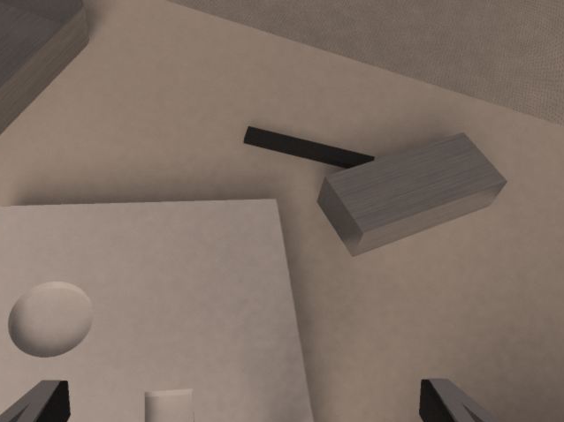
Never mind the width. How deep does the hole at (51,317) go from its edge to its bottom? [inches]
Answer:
0.2
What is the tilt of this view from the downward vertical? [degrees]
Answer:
37
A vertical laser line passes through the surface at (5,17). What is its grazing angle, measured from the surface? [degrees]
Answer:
90
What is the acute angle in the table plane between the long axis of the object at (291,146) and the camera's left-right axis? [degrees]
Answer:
12
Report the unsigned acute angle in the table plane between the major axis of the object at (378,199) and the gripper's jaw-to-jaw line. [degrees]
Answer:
24
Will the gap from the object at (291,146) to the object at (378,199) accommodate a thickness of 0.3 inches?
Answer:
no
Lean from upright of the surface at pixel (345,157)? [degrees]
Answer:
89
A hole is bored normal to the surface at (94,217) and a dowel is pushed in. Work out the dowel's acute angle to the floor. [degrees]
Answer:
90
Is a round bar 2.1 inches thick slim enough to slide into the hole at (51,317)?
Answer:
no
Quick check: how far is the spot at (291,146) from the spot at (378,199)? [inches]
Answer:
2.2
